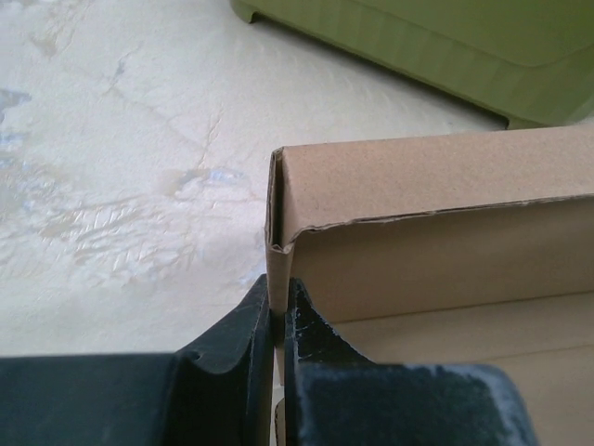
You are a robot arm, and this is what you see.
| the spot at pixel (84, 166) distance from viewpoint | 24 cm |
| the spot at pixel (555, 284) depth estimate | 19 cm |
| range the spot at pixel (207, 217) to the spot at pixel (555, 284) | 20 cm |
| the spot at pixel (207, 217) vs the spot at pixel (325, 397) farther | the spot at pixel (207, 217) |
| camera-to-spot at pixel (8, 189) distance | 23 cm |
